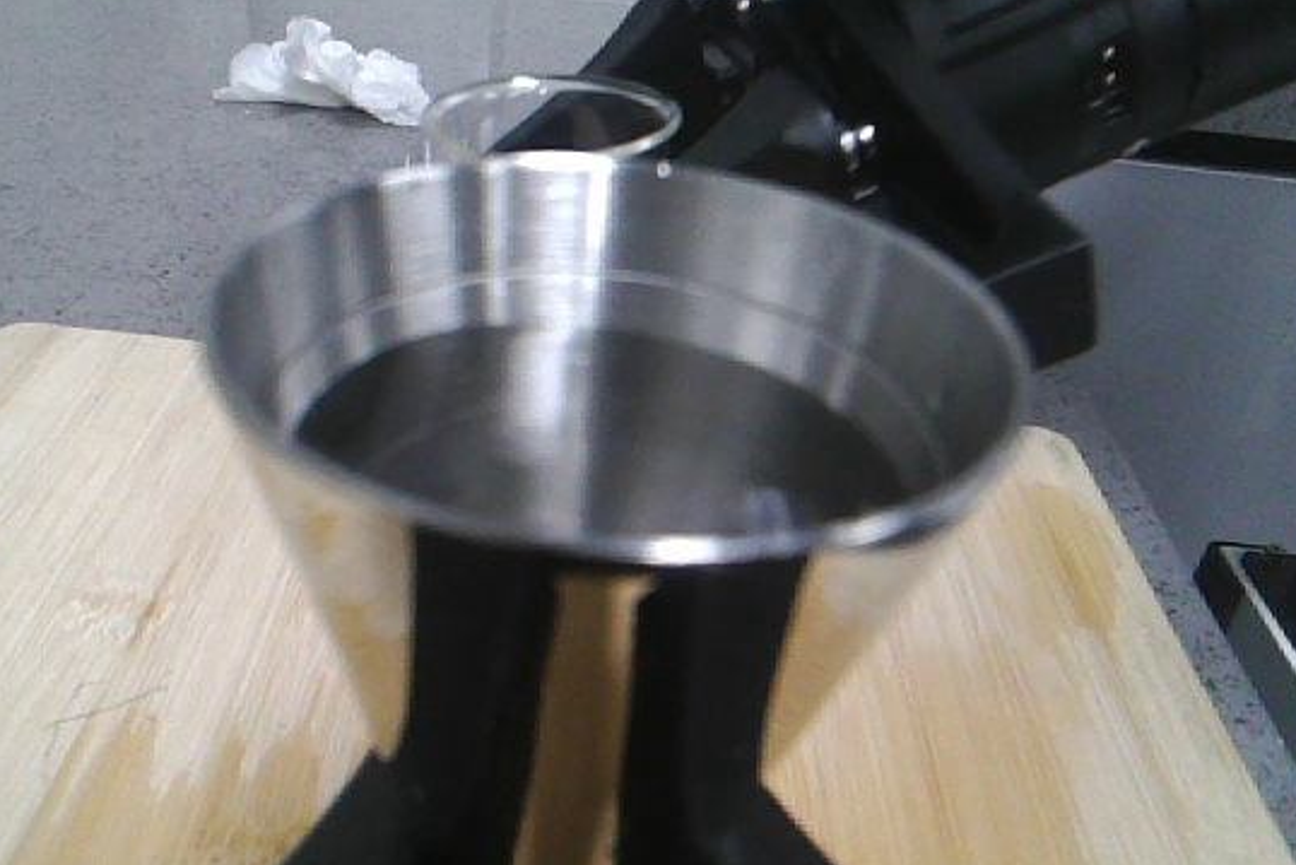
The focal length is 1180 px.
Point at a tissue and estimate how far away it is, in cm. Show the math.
Pixel: (316, 68)
Edges: (237, 55), (421, 80)
Span in the image = sqrt((421 - 237)^2 + (80 - 55)^2) = 186 px
True span: about 7.8 cm
Distance from the camera = focal length * true span / span in the image = 1180 * 7.8 / 186 = 49.5 cm
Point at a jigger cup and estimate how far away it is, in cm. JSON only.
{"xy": [615, 439], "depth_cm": 9.2}
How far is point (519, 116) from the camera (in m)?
0.24
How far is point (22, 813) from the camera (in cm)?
18.6
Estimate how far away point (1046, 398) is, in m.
0.36
